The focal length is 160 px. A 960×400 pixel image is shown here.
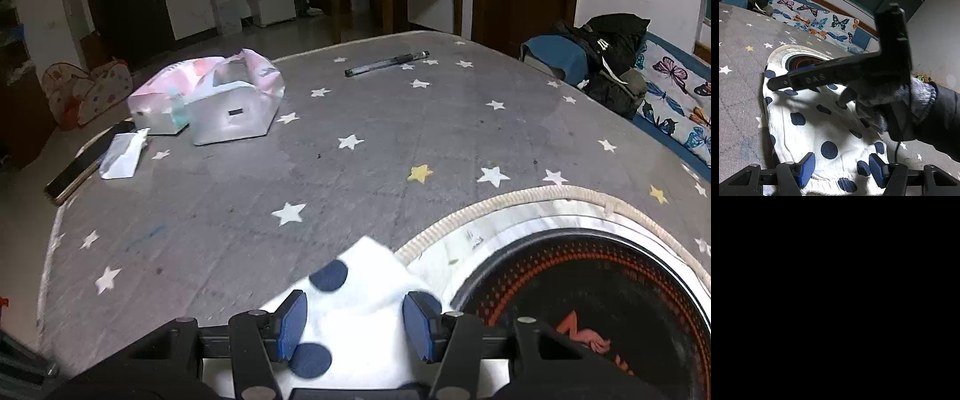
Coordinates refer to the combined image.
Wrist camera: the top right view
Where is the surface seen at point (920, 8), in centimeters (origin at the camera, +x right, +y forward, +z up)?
(158.4, 263.3, 185.4)

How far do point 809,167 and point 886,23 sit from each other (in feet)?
0.473

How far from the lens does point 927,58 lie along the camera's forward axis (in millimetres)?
2279

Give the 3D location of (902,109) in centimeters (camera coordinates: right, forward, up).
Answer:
(7.9, 19.6, -1.4)

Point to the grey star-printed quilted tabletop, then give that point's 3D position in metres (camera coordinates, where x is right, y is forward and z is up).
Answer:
(720, 86), at (-0.162, 0.180, 0.022)

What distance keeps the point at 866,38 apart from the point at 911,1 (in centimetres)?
158.8

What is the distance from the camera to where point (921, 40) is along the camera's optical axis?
2476 mm

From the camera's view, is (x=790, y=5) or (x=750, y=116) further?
(x=790, y=5)

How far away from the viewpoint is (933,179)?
0.069 metres

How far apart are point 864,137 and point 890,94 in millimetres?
70

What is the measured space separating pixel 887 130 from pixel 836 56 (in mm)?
390

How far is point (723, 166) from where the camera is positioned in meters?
0.113

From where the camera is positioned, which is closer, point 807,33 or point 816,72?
point 816,72

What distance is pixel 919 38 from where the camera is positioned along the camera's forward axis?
253.0 cm

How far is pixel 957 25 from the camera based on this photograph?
186.8 centimetres

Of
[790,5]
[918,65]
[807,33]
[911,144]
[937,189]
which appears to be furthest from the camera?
[918,65]

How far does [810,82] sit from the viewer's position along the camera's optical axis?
17.7 cm

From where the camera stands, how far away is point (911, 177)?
0.087 meters
